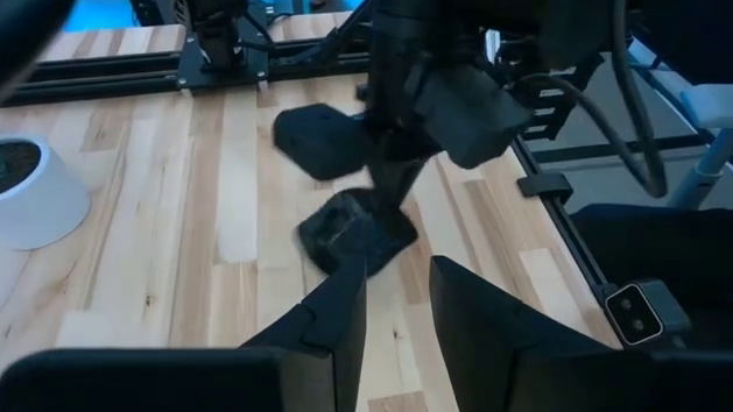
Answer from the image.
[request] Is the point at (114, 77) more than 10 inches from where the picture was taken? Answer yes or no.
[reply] yes
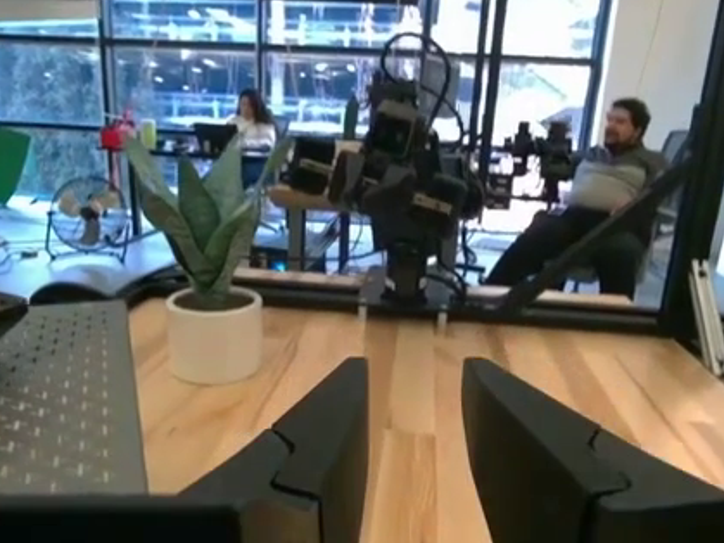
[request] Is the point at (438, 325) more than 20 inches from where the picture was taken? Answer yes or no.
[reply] yes
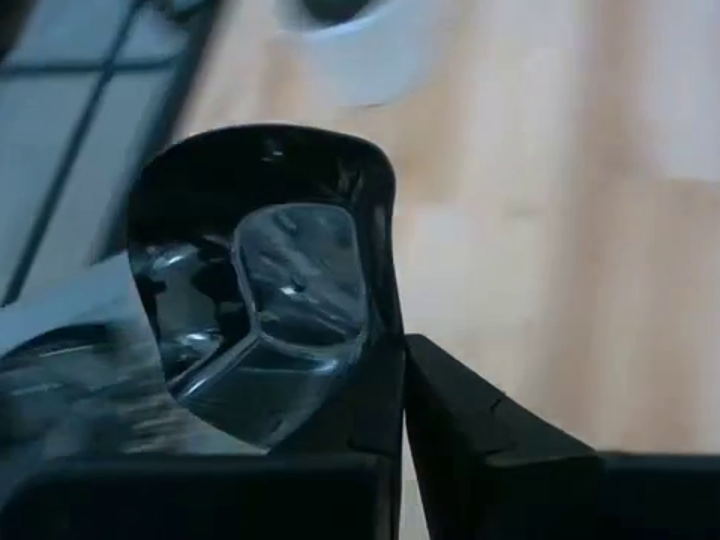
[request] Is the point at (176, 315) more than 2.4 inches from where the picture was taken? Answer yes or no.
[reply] yes
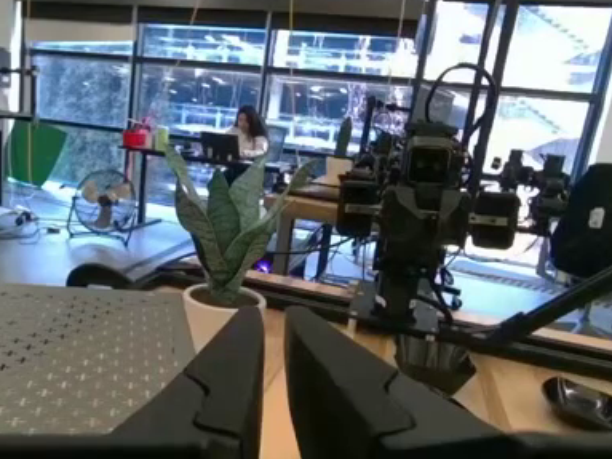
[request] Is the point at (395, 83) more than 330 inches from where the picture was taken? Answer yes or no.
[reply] no
